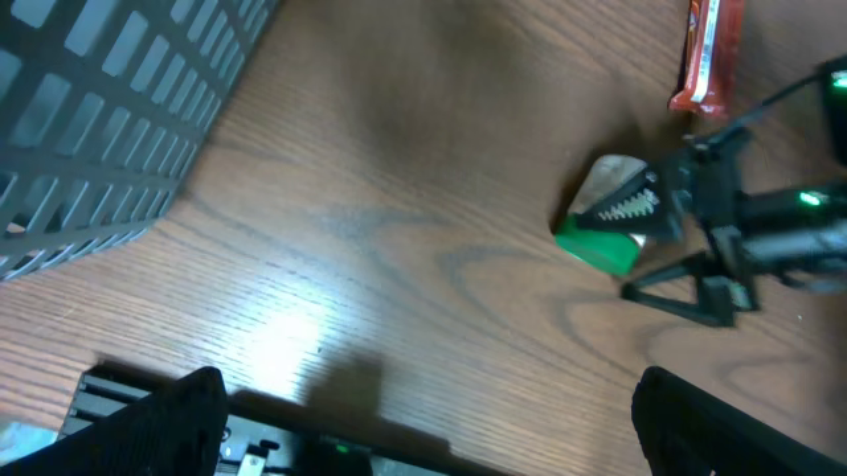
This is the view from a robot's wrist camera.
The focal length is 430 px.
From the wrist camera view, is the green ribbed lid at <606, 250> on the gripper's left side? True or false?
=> False
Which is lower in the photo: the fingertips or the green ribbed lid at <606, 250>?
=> The fingertips
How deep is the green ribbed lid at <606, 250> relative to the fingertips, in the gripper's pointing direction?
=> 22.9 centimeters
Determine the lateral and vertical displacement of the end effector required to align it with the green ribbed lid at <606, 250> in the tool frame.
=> 14.2 centimeters to the right; 8.5 centimeters down
